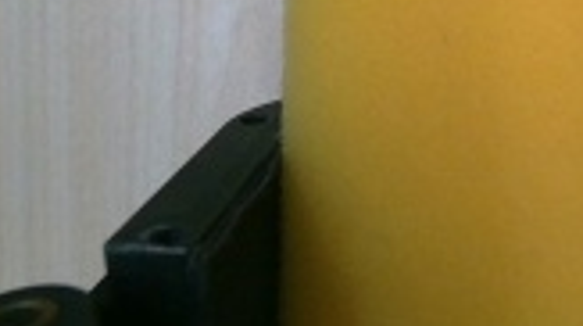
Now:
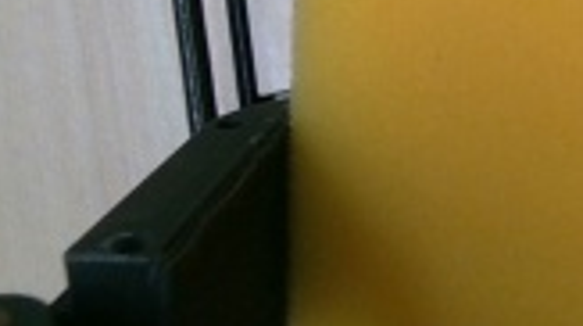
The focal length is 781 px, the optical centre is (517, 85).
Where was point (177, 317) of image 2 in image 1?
on the gripper
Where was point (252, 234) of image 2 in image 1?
on the gripper
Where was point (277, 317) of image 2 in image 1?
on the gripper
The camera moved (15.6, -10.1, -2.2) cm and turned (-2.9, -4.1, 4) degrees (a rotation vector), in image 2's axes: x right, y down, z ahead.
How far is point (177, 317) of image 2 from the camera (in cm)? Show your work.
Same point in image 1: it moves with the camera, so can't triangulate
Estimated depth ≈ 6.4 cm
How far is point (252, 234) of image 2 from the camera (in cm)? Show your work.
Same point in image 1: it moves with the camera, so can't triangulate
Estimated depth ≈ 7.8 cm
